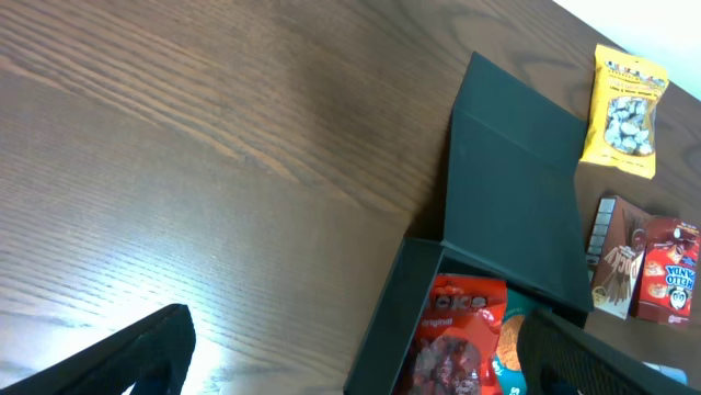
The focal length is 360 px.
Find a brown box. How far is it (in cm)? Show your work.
Pixel: (619, 237)
Endpoints: (600, 308), (629, 203)
Size in the image = sqrt((629 - 600)^2 + (308 - 203)^2) = 109 px
Physical size ≈ 14.8 cm
Depth = focal length * physical size / size in the image = 360 * 14.8 / 109 = 48.9 cm
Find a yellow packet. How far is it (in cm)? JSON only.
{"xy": [631, 81], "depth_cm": 48.7}
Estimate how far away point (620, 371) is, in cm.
6.1
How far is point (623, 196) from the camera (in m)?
0.51
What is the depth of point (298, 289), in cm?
36.8
